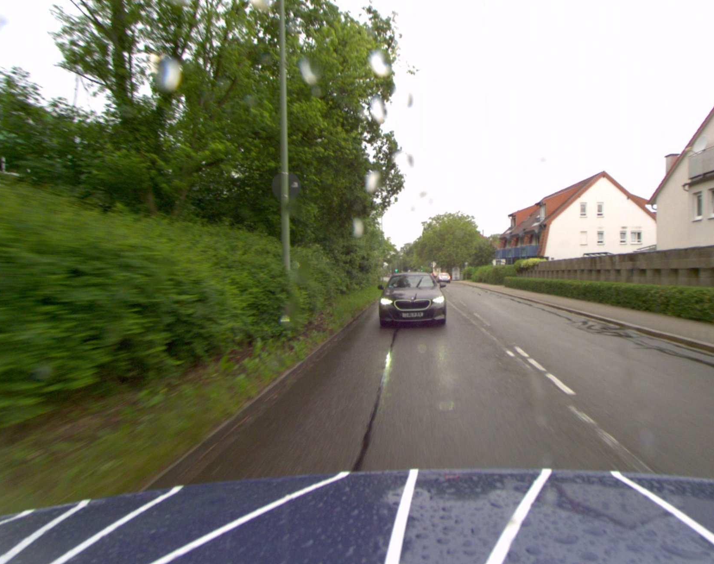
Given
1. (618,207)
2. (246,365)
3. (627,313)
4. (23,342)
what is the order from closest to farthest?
(23,342), (246,365), (627,313), (618,207)

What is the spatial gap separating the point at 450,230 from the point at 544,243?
39783 millimetres

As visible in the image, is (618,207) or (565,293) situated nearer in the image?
(565,293)

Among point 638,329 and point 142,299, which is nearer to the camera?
point 142,299

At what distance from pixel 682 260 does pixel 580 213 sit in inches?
1114

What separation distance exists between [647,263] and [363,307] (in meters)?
10.9

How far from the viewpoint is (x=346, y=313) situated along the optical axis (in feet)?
42.8

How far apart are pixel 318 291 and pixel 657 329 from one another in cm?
894

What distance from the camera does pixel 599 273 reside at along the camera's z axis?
56.3 feet

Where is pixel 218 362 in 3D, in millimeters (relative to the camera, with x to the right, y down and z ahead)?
(-2037, 1229, 6443)

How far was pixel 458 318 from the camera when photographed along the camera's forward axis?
500 inches

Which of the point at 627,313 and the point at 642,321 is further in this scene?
the point at 627,313

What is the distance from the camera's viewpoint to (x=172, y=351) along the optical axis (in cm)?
521

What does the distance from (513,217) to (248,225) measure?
145 ft

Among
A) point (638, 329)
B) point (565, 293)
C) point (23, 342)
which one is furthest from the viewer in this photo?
point (565, 293)

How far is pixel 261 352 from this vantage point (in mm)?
7511

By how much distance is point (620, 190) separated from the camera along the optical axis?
35.6 meters

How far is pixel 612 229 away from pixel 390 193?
2865cm

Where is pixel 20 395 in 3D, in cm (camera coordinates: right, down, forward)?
(-254, 87, 349)

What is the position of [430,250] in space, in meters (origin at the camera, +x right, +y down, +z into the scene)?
(15.45, -6.43, 78.36)

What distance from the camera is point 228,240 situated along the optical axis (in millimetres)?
10628

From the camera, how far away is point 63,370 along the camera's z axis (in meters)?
3.75

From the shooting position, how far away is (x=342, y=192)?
18.1m
